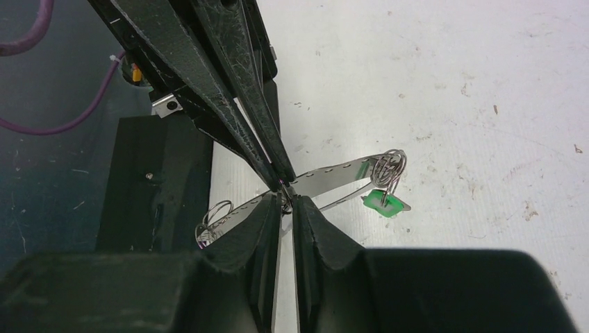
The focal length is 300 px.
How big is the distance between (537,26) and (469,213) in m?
0.28

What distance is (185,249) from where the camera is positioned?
1.108 ft

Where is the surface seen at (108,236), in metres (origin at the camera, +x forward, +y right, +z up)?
(0.351, -0.217, -0.083)

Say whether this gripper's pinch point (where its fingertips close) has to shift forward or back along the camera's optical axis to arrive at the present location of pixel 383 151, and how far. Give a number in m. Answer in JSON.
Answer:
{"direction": "forward", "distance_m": 0.205}

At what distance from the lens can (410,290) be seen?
0.03m

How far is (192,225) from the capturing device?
34.7cm

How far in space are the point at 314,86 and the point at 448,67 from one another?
0.567 ft

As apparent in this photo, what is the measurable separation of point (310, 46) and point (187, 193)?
0.26 meters

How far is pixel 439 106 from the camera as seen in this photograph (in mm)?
366

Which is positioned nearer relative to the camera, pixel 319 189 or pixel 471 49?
pixel 319 189

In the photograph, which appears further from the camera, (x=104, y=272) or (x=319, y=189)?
(x=319, y=189)

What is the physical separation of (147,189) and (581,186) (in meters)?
0.49

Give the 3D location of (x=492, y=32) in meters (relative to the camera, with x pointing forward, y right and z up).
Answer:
(0.394, 0.264, 0.176)

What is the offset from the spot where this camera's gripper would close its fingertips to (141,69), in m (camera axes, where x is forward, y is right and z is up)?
(0.010, -0.077, 0.070)

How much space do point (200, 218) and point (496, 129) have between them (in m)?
0.36

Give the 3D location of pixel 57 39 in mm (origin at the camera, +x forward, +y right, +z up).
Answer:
(476, -375, 202)

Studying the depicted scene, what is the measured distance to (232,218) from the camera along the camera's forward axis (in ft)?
0.60

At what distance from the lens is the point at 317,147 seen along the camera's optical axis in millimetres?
365

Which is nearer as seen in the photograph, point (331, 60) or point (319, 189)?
point (319, 189)

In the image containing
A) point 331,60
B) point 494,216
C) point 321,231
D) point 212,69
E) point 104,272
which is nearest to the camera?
point 104,272

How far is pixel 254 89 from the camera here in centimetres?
12.7

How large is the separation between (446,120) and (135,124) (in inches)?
15.61

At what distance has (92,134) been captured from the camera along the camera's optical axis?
0.41 meters

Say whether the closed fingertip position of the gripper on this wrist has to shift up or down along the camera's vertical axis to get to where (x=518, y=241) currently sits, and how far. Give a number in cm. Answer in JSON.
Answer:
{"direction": "down", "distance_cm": 5.9}

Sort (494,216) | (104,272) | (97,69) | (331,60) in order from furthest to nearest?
(97,69) → (331,60) → (494,216) → (104,272)

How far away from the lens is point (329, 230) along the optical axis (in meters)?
0.10

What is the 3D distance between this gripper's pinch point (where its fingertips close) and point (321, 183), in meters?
0.02
